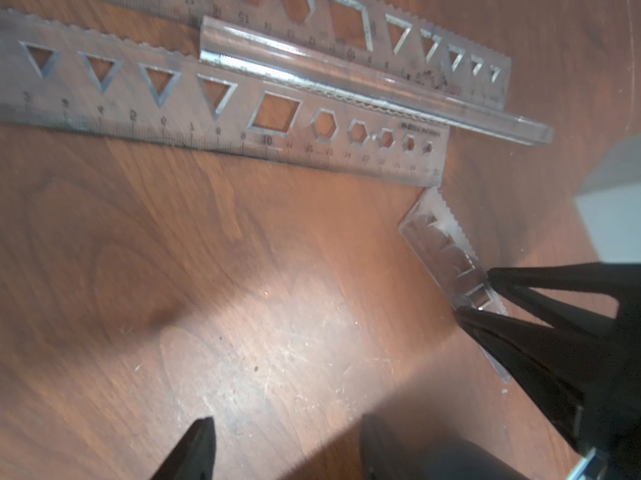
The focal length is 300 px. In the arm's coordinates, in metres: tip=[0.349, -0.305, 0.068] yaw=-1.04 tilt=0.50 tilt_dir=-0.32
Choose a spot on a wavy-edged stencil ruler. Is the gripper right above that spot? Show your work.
Wavy-edged stencil ruler: at (8, 65)
Where the gripper would land: (250, 351)
Error right in the picture ≈ -0.077 m
Error up in the picture ≈ 0.106 m
Picture right, in the arm's axes = (cos(yaw), sin(yaw)) = (cos(-1.04), sin(-1.04)) = (0.506, -0.862)
Picture up, in the arm's axes = (-sin(yaw), cos(yaw)) = (0.862, 0.506)
Move = error right * picture right + error up * picture up = -0.077 * (0.506, -0.862) + 0.106 * (0.862, 0.506) = (0.052, 0.120) m
New position = tip + move = (0.349, -0.305) + (0.052, 0.120) = (0.401, -0.185) m
Distance to move = sqrt(0.052^2 + 0.120^2) = 0.131 m
Lined up (within 0.02 m)? 0.131 >= 0.02, so no
